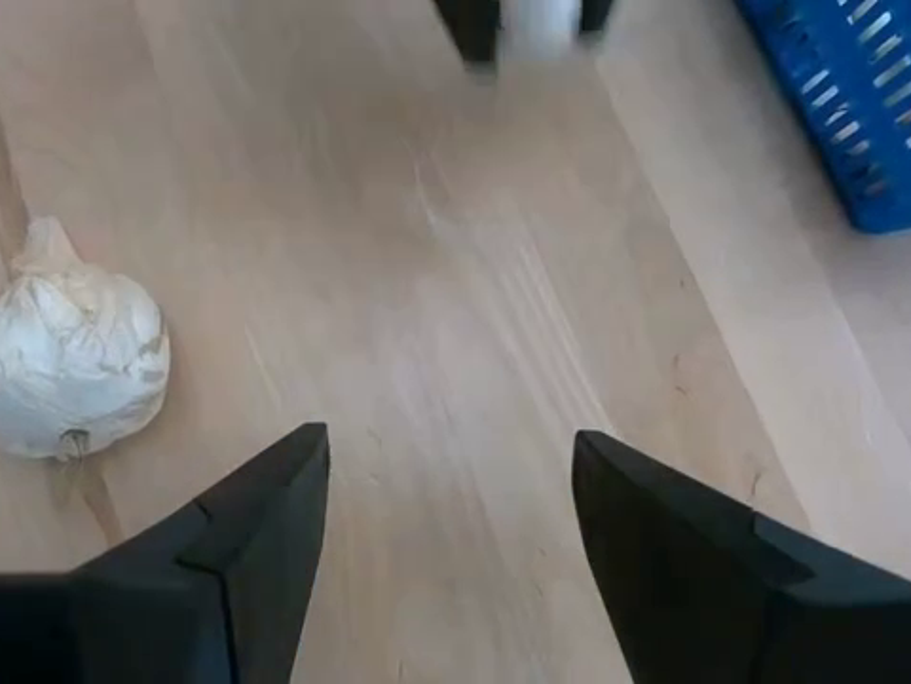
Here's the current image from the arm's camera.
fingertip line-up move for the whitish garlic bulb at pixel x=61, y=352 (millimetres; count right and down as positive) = [-80, -10]
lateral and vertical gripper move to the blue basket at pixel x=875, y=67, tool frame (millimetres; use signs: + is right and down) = [132, -69]
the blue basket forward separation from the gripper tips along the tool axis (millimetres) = 106
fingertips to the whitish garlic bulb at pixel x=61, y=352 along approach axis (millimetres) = 22
